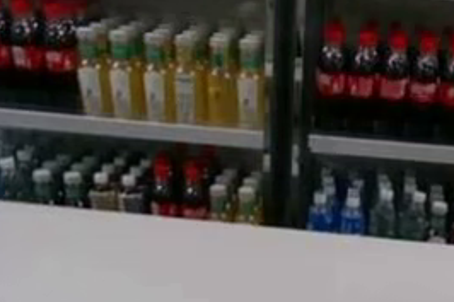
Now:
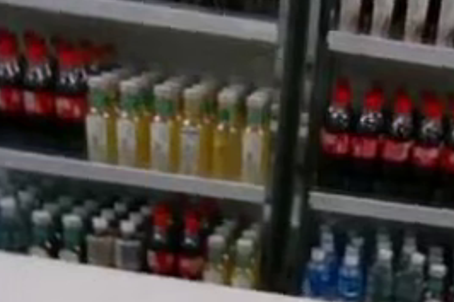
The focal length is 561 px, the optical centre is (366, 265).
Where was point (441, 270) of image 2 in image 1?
[443, 207]
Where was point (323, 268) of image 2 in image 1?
[325, 211]
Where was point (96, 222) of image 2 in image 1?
[97, 177]
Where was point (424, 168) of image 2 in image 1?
[422, 104]
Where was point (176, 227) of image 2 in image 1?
[177, 178]
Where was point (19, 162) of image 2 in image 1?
[15, 121]
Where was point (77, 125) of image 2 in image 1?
[70, 78]
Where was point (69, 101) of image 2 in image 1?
[58, 54]
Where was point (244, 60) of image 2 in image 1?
[235, 2]
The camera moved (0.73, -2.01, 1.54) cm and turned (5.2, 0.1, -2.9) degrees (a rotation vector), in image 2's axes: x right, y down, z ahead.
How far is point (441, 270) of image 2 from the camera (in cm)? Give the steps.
In image 1: (443, 207)
Lens distortion: small
Corrected for the turn = (443, 207) rotated by (-5.2, -0.1, 2.9) degrees = (443, 262)
Parallax in y = 262 - 270 = -8 px, too small to triangulate
Estimated depth ~ 138.4 cm
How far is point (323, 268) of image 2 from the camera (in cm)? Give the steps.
In image 1: (325, 211)
Lens distortion: small
Corrected for the turn = (325, 211) rotated by (-5.2, -0.1, 2.9) degrees = (326, 260)
Parallax in y = 260 - 268 = -8 px, too small to triangulate
Estimated depth ~ 139.7 cm
